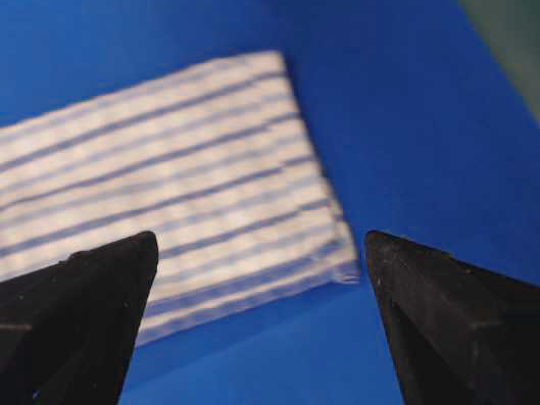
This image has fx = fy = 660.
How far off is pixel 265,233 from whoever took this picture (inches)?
The depth is 13.0 in.

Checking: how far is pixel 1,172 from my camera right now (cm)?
Estimated at 35.2 cm.

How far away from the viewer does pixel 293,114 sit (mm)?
Maybe 362 mm.

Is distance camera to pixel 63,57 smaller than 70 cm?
Yes

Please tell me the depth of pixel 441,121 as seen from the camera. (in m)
Depth: 0.361 m.

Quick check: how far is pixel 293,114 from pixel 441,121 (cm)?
8.1 cm

